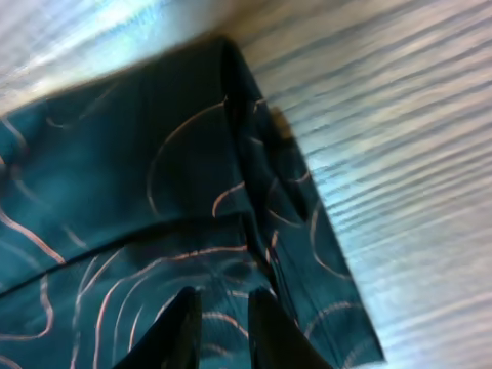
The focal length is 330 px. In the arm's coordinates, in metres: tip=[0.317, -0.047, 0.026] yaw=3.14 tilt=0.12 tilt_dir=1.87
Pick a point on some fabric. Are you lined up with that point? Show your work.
Fabric: pixel (129, 194)
Where the gripper would land: (220, 229)
Offset right in the picture ≈ -0.032 m
Offset up in the picture ≈ 0.014 m
Picture right, in the arm's axes = (cos(yaw), sin(yaw)) = (cos(3.14), sin(3.14)) = (-1.000, 0.002)
Picture up, in the arm's axes = (-sin(yaw), cos(yaw)) = (-0.002, -1.000)
Move = offset right · picture right + offset up · picture up = -0.032 · (-1.000, 0.002) + 0.014 · (-0.002, -1.000) = (0.032, -0.014) m
New position = tip + move = (0.317, -0.047) + (0.032, -0.014) = (0.349, -0.061) m
Distance to move = √(0.032² + (-0.014)²) = 0.035 m
Lined up (within 0.02 m)? 0.035 ≥ 0.02, so no
